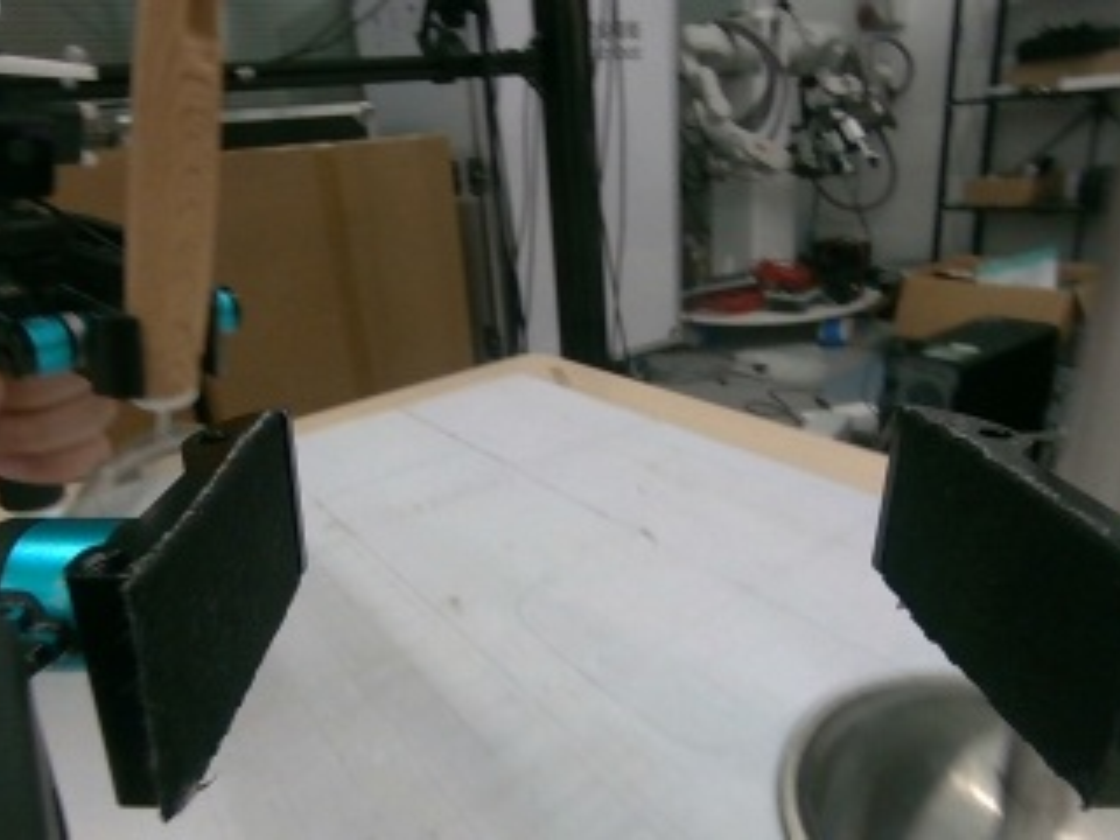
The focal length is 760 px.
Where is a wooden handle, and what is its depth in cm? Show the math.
Position in the image: (180, 54)
Edge pixels: (127, 198), (214, 202)
Size in pixels = √((214 − 127)² + (202 − 198)²) = 87 px
Actual size ≈ 2.1 cm
Depth = focal length × actual size ÷ size in pixels = 760 × 2.1 ÷ 87 = 18.3 cm
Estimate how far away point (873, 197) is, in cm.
344.2
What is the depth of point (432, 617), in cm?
38.5
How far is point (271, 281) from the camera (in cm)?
194.3
